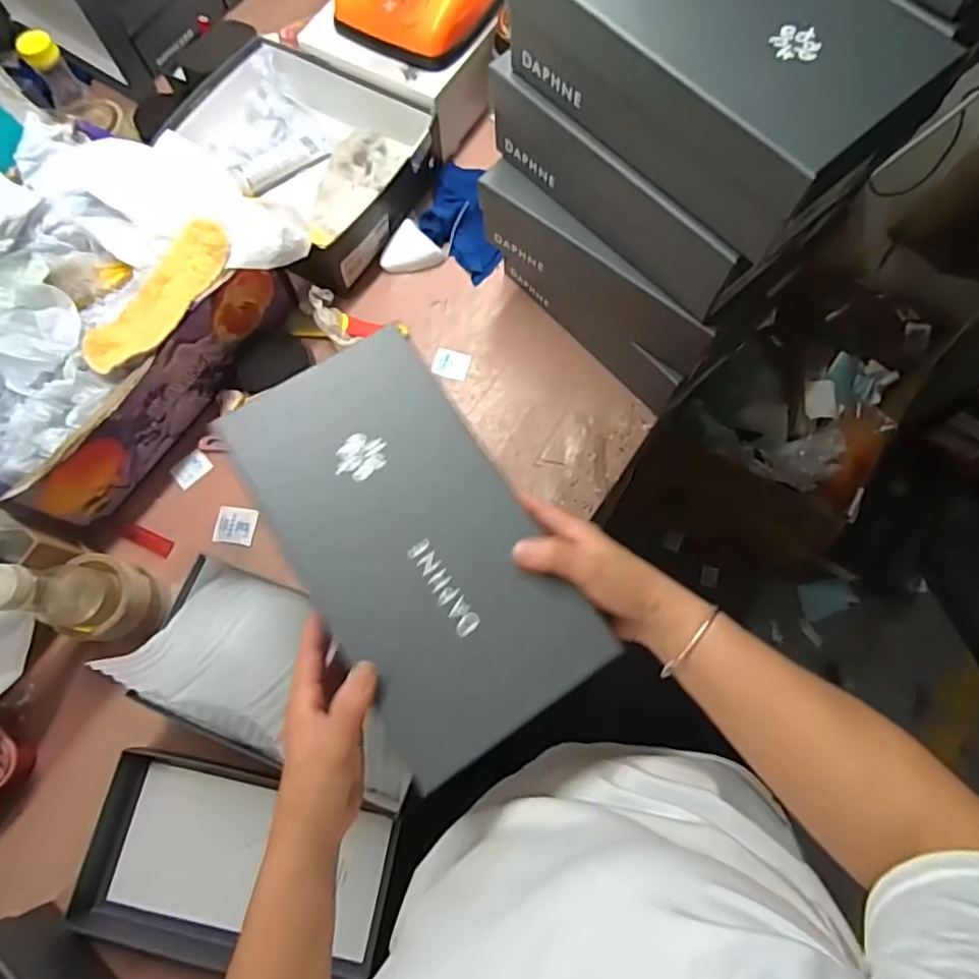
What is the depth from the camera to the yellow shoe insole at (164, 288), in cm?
66.3
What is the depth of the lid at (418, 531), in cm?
43.3
